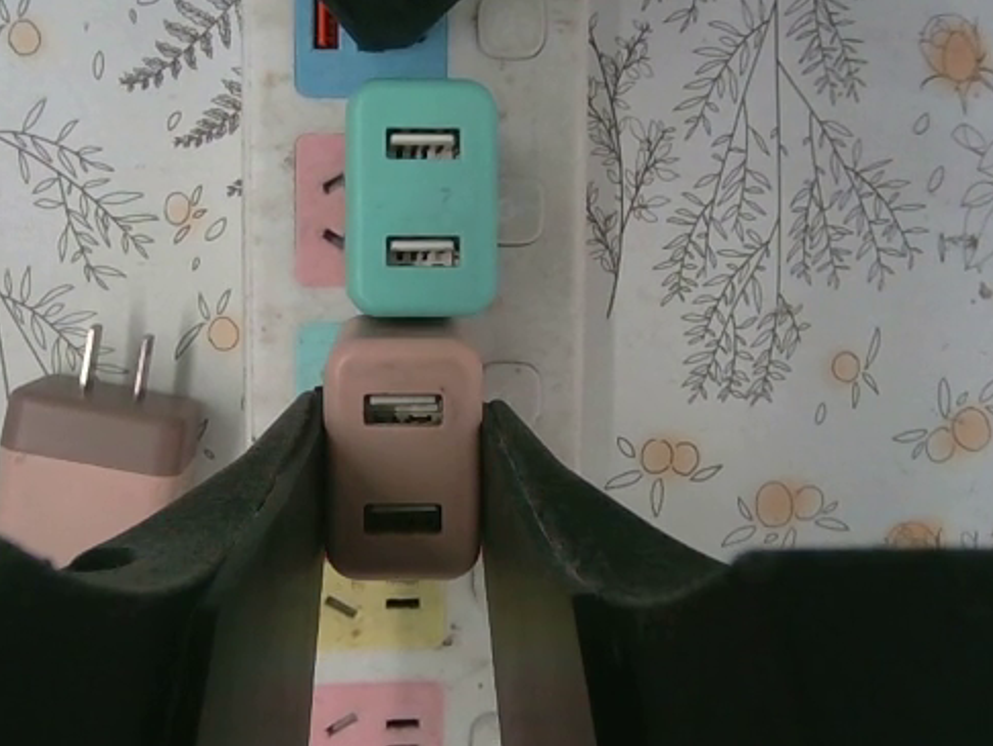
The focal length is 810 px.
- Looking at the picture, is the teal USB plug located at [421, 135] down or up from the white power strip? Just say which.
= down
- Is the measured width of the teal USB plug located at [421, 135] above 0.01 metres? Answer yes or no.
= Yes
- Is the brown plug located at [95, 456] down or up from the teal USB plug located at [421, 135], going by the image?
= down
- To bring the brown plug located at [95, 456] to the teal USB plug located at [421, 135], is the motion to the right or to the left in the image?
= right
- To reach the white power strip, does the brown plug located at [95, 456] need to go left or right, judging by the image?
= right
